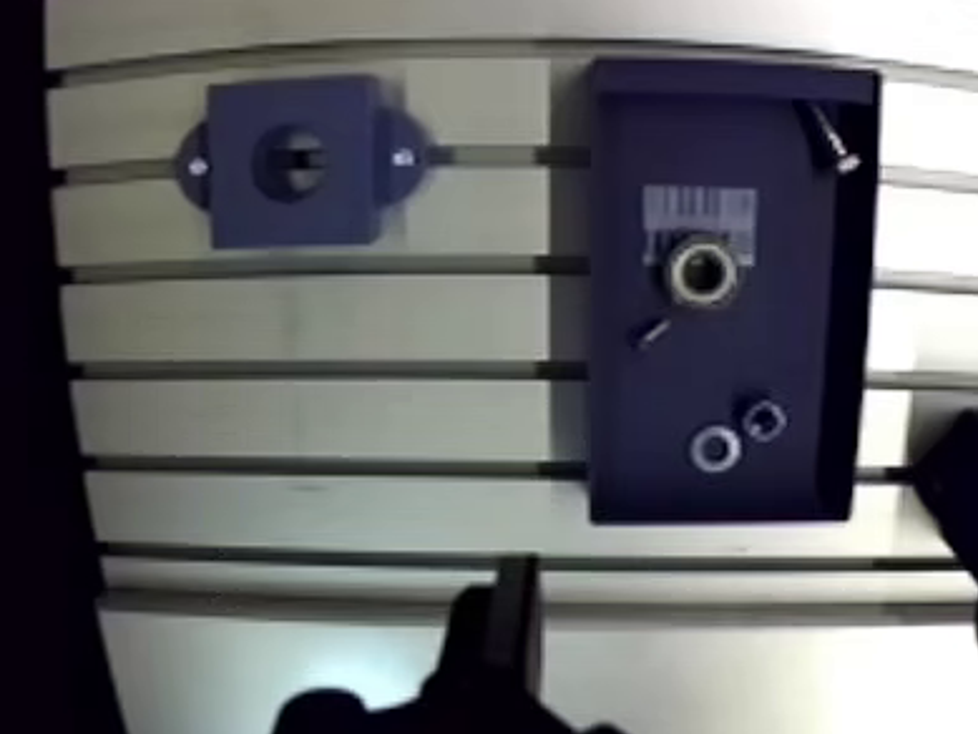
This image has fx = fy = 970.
* **true width of the tray at (629, 463):** 12.6 centimetres.
* **3D distance between the tray at (629, 463) and the housing at (300, 164):** 21.0 centimetres.
* **the screw at (840, 152) vs the tray at (629, 463) nearer:** The screw.
